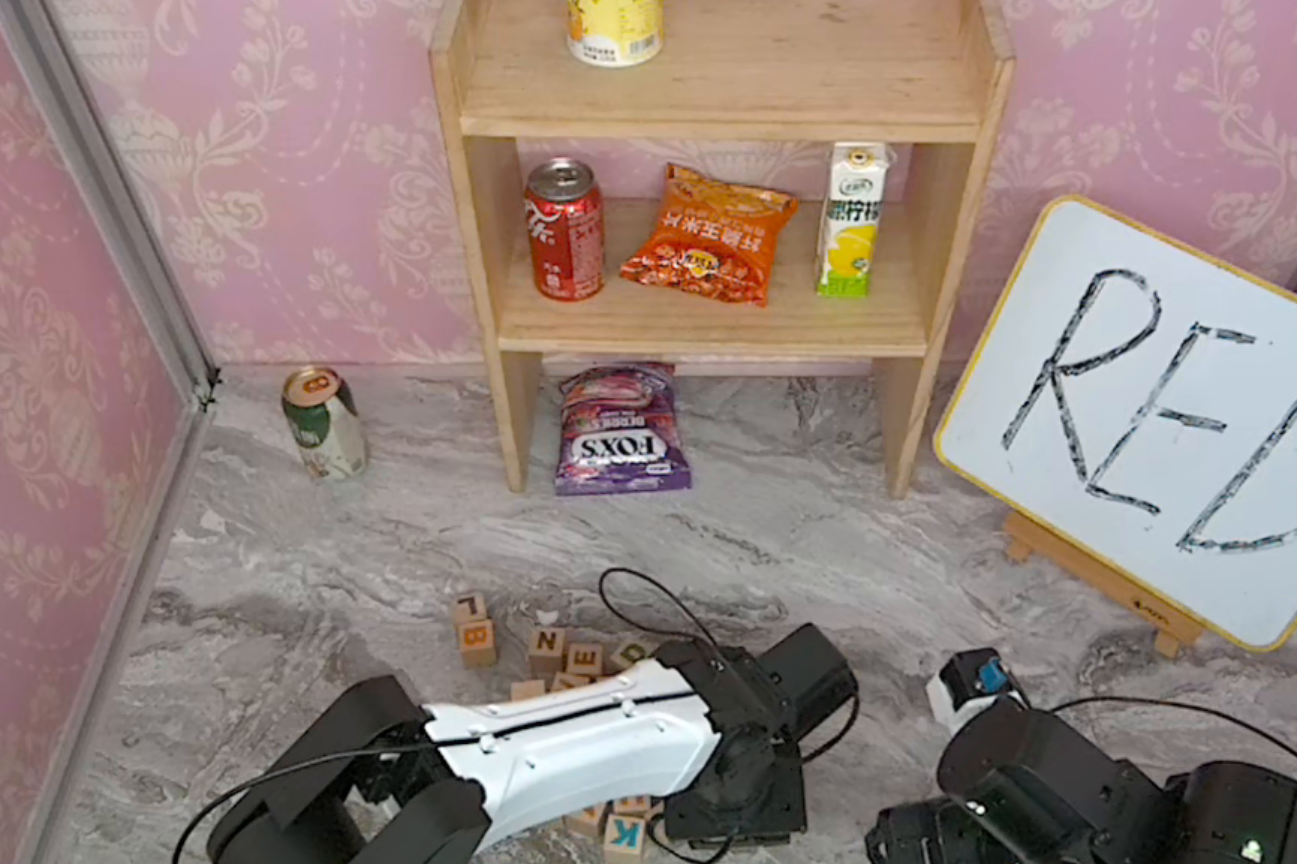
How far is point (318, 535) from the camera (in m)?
1.09
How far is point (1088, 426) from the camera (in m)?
0.98
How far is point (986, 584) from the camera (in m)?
1.06
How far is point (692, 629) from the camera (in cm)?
102.6
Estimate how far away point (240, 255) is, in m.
1.15
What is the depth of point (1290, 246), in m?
1.14
